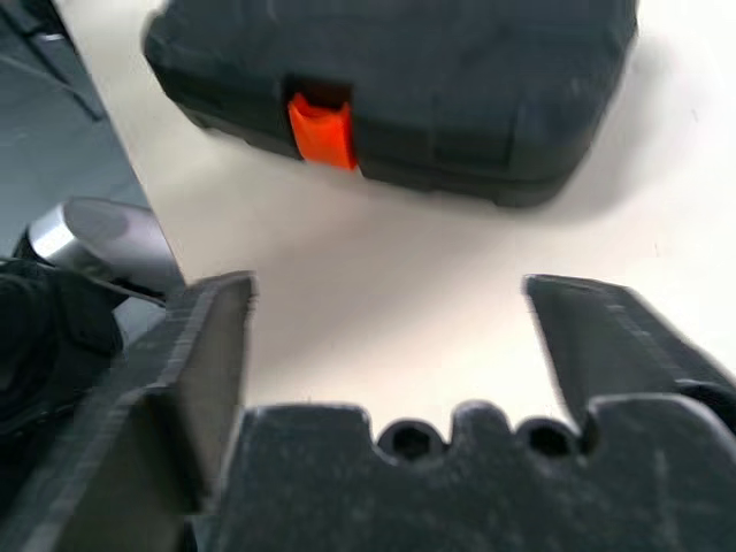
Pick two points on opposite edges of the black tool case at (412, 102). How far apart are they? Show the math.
Real size: about 22.2 cm
Endpoints: (176, 102), (607, 102)
Size in pixels = 607 - 176 = 431 px
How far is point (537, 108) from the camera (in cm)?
18.3
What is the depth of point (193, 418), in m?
0.067
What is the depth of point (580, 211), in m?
0.210
